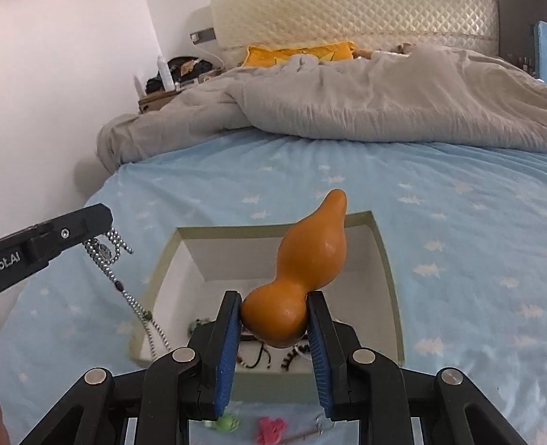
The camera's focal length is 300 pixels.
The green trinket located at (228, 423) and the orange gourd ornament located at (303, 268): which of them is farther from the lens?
the green trinket
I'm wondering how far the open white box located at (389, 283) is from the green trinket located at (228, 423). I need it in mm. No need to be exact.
215 millimetres
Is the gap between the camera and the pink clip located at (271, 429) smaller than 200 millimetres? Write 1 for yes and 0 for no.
0
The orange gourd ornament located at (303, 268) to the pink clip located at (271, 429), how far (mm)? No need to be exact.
221 millimetres
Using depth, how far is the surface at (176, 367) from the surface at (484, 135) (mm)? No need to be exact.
726 millimetres
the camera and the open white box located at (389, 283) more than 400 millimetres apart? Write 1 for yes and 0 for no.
0
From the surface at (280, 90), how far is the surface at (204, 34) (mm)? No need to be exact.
1319 millimetres
